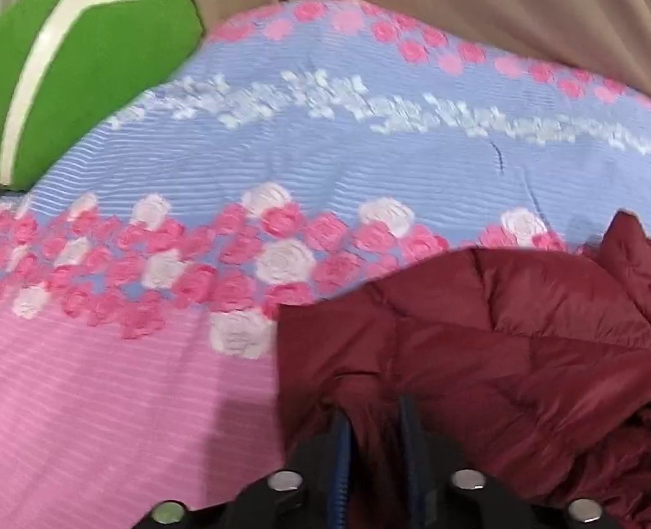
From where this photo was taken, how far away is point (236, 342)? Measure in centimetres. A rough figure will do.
Approximately 21 cm.

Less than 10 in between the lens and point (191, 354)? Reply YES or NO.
YES.

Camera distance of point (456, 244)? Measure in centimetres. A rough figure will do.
Approximately 25 cm.

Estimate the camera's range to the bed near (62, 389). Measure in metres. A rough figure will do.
Approximately 0.19 m.

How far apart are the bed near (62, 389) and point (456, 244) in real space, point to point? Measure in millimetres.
Approximately 276 mm.

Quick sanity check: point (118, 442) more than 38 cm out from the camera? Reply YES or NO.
NO.

